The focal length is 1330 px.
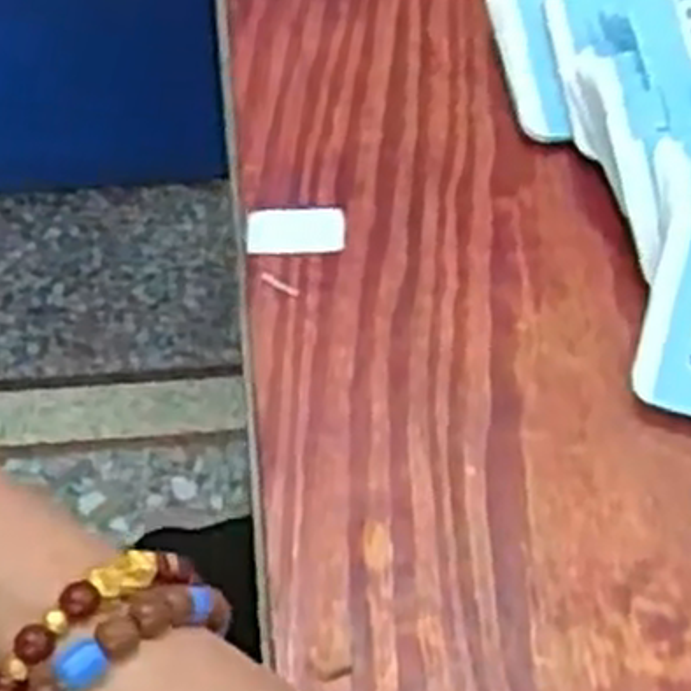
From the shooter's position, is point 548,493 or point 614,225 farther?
point 614,225

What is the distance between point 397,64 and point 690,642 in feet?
0.762

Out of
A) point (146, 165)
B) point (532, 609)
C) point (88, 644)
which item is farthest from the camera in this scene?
point (146, 165)

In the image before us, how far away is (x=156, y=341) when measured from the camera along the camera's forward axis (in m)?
1.195

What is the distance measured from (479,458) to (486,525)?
2.2cm

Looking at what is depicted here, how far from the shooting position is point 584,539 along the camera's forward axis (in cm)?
39.3

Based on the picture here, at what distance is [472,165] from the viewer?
0.461m

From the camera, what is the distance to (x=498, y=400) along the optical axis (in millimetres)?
413

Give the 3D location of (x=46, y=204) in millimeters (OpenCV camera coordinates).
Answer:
(-281, -132, 1262)

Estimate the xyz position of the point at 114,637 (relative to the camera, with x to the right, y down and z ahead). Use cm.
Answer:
(-4.6, 5.8, 26.3)

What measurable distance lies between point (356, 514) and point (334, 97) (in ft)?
0.530

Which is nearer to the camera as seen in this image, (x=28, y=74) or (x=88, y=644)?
(x=88, y=644)

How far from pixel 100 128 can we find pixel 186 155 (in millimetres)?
75

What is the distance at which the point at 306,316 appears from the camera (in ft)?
1.429

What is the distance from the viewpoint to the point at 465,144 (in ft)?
1.533

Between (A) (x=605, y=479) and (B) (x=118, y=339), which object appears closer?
(A) (x=605, y=479)

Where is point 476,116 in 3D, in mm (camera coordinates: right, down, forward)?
(46, -81, 473)

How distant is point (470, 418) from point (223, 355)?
78.4cm

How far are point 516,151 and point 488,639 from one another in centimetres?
17.4

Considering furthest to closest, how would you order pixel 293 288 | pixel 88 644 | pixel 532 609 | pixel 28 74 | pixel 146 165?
pixel 146 165 → pixel 28 74 → pixel 293 288 → pixel 532 609 → pixel 88 644

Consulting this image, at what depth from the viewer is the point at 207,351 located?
3.888 ft

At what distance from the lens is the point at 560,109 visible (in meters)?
0.457

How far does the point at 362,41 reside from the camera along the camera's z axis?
0.492 meters
